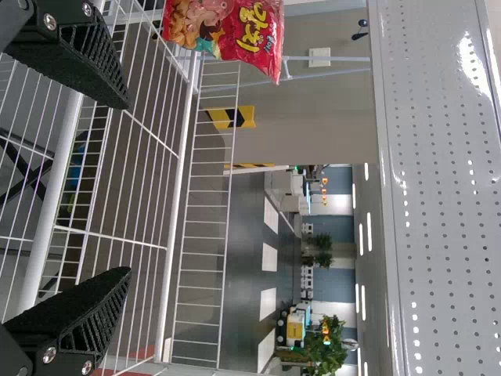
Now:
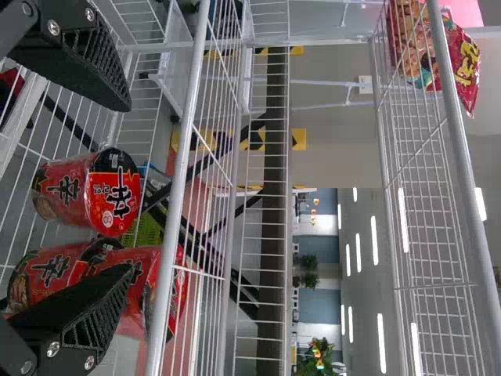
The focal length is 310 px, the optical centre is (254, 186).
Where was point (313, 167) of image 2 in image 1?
[326, 142]
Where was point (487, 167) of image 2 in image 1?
out of view
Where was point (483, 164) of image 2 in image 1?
out of view
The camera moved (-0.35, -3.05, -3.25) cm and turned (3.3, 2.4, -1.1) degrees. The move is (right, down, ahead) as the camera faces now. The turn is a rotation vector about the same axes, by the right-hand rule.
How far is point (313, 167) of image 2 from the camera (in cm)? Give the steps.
In image 1: (326, 142)
Lens distortion: small
Corrected for the turn = (326, 142) rotated by (-3.3, -2.4, 1.1) degrees = (313, 162)
Disparity in y = 162 - 167 = -5 px, too small to triangulate
Depth by eye ≈ 200.1 cm
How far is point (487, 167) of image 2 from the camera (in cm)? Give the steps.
In image 1: out of view, so can't triangulate
Depth by eye ≈ 186.9 cm
